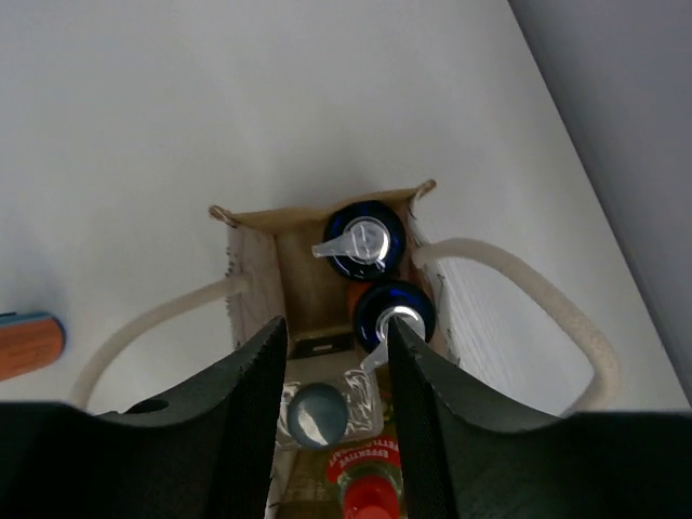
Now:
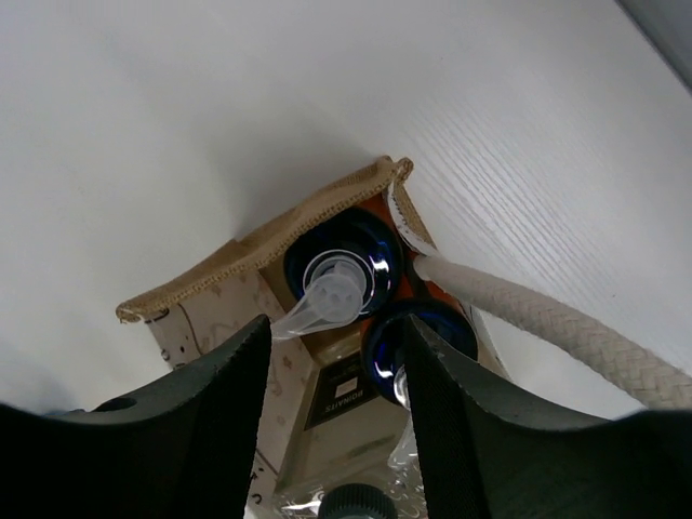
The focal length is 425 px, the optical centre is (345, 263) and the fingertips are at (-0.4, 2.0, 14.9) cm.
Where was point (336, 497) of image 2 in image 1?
[308, 391]
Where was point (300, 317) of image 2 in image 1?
[337, 245]
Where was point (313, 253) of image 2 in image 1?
[354, 215]
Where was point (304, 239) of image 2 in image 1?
[348, 208]
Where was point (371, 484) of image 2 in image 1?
[333, 386]
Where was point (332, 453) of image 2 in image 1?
[308, 370]
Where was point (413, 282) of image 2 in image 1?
[407, 268]
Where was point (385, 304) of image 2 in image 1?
[382, 276]
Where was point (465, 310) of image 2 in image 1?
[435, 299]
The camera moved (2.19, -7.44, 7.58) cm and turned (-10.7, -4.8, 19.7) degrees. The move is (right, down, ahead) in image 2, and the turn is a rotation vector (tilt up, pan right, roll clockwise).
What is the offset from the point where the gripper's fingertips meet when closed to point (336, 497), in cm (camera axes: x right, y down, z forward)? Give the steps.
In image 1: (308, 391)
Lens distortion: small
Corrected for the turn = (308, 391) rotated by (10.7, 4.8, -19.7) degrees = (374, 308)
Shift in y = 308 - 497 = -189 px
Pixels from centre = 308 - 263 = 45 px
Depth = (focal length · move down - pixels from centre · move ahead) / shift = (425 · (-7.44) - 45 · 7.58) / (-189) = (-3162 - 341.1) / (-189) = -3503.1 / (-189) = 18.5 cm
Right of the camera = (x - centre x) · depth / focal length = (336 - 345) · 18.5 / 425 = -0.4 cm
Down from the camera = (y - centre y) · depth / focal length = (497 - 263) · 18.5 / 425 = 10.2 cm
Offset = (right, down, depth) - fingertips = (-0.4, 10.2, 18.5) - (-0.4, 2.0, 14.9) = (0.0, 8.2, 3.6) cm
Would the fingertips close on that exact spot? no
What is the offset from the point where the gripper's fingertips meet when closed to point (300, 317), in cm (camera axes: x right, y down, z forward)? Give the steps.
In image 1: (337, 245)
Lens distortion: small
Corrected for the turn = (337, 245) rotated by (10.7, 4.8, -19.7) degrees = (353, 163)
Shift in y = 163 - 317 = -154 px
Pixels from centre = 163 - 263 = -100 px
Depth = (focal length · move down - pixels from centre · move ahead) / shift = (425 · (-7.44) - (-100) · 7.58) / (-154) = (-3162 - (-758)) / (-154) = -2404 / (-154) = 15.6 cm
Right of the camera = (x - centre x) · depth / focal length = (300 - 345) · 15.6 / 425 = -1.7 cm
Down from the camera = (y - centre y) · depth / focal length = (317 - 263) · 15.6 / 425 = 2.0 cm
Offset = (right, down, depth) - fingertips = (-1.7, 2.0, 15.6) - (-0.4, 2.0, 14.9) = (-1.3, 0.0, 0.7) cm
Would the fingertips close on that exact spot? yes
